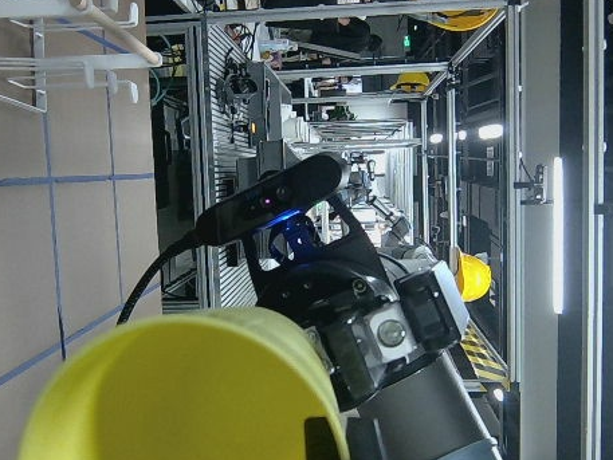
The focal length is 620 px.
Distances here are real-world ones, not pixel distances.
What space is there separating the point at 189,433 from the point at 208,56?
180.9cm

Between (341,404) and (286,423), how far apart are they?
7.1cm

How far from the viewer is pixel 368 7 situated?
5.850ft

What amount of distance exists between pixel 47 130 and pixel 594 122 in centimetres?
101.8

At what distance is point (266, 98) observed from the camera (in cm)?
246.5

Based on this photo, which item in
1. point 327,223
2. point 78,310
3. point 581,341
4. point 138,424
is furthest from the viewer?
point 581,341

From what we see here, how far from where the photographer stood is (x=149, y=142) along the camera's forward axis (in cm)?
130.8

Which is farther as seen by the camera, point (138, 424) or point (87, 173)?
point (87, 173)

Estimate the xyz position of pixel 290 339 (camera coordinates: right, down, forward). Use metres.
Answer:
(-0.004, 0.031, 0.173)

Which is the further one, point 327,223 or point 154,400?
point 327,223

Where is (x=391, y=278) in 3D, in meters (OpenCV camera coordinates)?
(0.040, 0.023, 0.298)

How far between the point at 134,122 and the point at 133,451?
1.112 m

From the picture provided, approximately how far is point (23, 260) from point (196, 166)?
3.726 feet

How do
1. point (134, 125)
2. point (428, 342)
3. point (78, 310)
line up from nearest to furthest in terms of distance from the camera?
1. point (428, 342)
2. point (78, 310)
3. point (134, 125)

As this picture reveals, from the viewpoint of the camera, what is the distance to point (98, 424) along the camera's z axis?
18.0cm

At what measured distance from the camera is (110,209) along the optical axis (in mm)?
1091

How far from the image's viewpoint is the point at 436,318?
0.226m

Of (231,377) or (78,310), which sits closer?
(231,377)

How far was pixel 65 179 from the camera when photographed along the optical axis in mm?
922

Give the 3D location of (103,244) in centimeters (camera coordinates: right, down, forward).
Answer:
(-34.8, 2.5, 106.0)

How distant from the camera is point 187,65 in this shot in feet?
6.158

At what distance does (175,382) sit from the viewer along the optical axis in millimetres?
193

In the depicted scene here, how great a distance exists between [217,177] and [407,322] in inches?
70.42
